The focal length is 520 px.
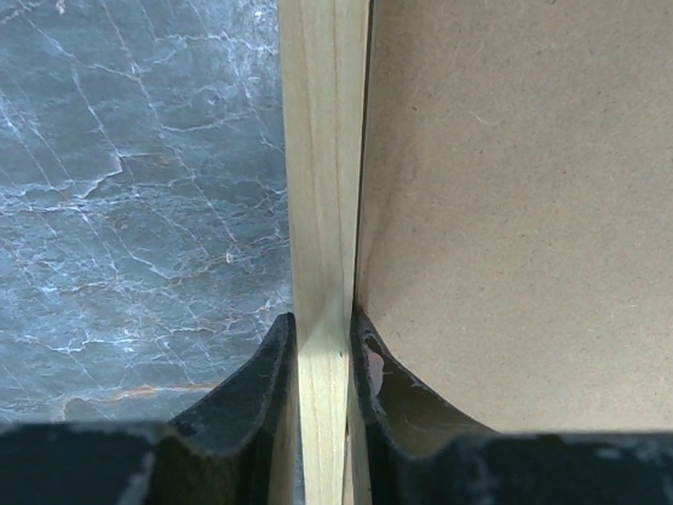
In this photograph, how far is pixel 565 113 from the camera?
102mm

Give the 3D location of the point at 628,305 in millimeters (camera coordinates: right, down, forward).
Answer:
(77, 14, 137)

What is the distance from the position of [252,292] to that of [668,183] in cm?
10.8

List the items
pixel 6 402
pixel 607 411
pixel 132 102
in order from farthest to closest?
pixel 6 402 → pixel 607 411 → pixel 132 102

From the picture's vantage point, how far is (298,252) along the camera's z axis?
0.423 ft

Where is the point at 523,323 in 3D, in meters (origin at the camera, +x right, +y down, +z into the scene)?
(0.052, 0.020, 0.145)

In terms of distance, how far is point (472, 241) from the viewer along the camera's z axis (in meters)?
0.13

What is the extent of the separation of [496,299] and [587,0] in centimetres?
7.4

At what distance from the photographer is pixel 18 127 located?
0.400ft

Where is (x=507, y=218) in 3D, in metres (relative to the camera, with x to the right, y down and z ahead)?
(0.039, -0.008, 0.120)

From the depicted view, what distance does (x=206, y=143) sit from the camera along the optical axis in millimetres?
121

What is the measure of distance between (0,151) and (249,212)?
6.2cm

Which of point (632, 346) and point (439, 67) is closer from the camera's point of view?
point (439, 67)

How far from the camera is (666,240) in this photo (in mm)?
122

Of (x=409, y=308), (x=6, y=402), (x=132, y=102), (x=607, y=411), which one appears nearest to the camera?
(x=132, y=102)

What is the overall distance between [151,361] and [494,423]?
4.78 inches

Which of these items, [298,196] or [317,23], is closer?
[317,23]

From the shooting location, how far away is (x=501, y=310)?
141 millimetres

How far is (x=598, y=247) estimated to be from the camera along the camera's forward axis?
0.12m

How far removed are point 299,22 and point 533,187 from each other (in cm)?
6.0

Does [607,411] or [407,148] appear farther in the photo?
[607,411]

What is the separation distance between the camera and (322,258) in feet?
0.42
